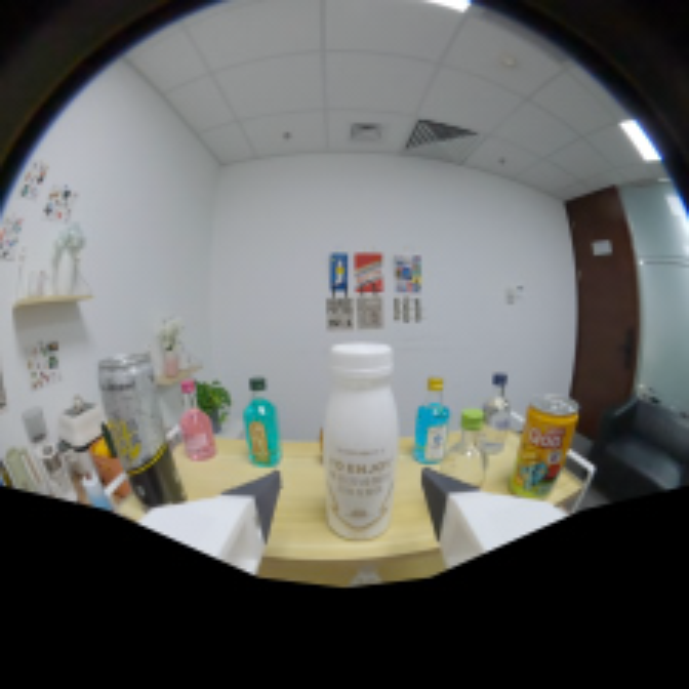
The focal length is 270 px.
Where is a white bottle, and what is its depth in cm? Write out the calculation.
Location: (361, 432)
Opposite edges: (324, 442), (395, 442)
Size in pixels = 395 - 324 = 71 px
True size ≈ 4.5 cm
Distance from the camera = focal length * true size / size in pixels = 270 * 4.5 / 71 = 17.1 cm
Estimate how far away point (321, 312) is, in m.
1.973
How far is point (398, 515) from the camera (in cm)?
19.5
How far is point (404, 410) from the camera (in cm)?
210.4
